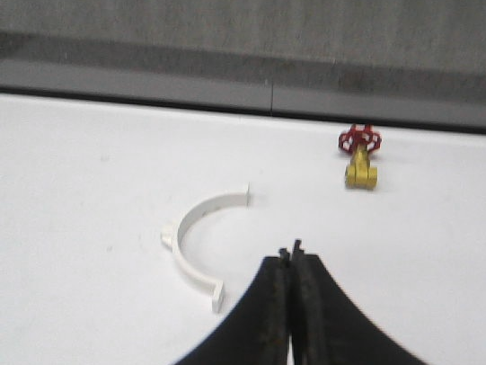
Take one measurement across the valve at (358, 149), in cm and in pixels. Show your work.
Physical span ≈ 7.7 cm
Edge pixels: (355, 187), (361, 125)
Apparent span = √((361 − 355)² + (187 − 125)²) = 62 px
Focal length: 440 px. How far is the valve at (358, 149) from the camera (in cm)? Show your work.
Depth = focal length × physical span ÷ apparent span = 440 × 7.7 ÷ 62 = 54.6 cm
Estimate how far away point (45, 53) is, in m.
0.564
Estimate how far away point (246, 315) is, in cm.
9.0
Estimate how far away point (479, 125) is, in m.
0.594
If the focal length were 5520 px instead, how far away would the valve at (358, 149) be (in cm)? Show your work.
Depth = focal length × physical span ÷ apparent span = 5520 × 7.7 ÷ 62 = 685.5 cm
